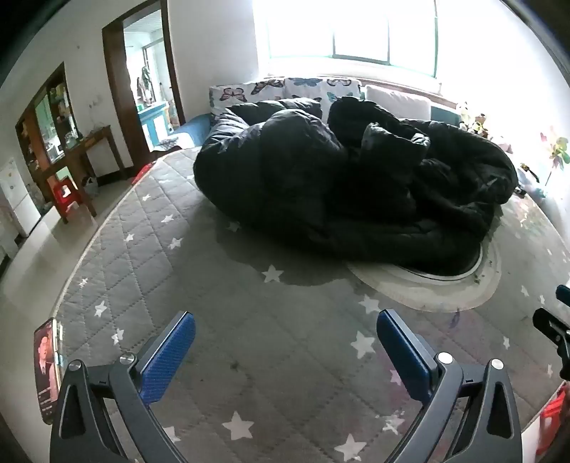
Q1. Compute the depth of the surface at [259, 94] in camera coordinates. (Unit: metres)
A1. 1.374 metres

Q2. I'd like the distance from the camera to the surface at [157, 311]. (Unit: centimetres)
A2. 20.0 centimetres

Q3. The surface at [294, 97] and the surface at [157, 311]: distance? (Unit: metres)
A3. 1.697 metres

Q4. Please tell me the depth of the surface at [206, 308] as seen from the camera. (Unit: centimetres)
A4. 20.4 centimetres

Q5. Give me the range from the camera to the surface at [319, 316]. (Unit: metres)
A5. 0.191 metres

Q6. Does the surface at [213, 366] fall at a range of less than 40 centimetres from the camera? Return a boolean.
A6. true

